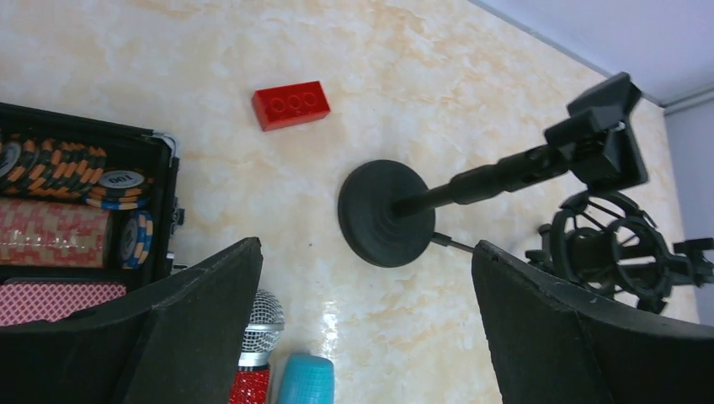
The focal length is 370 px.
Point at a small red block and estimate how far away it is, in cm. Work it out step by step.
Position in the image: (289, 105)
Edge pixels: (255, 111), (325, 98)
Size in the image = √((325 − 255)² + (111 − 98)²) = 71 px
Real size ≈ 6.6 cm
Depth = focal length × real size ÷ size in the image = 370 × 6.6 ÷ 71 = 34.4 cm
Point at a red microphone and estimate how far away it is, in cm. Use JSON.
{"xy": [261, 336], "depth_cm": 25.2}
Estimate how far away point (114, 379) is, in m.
0.064
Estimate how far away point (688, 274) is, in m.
0.265
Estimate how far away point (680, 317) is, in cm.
62.3
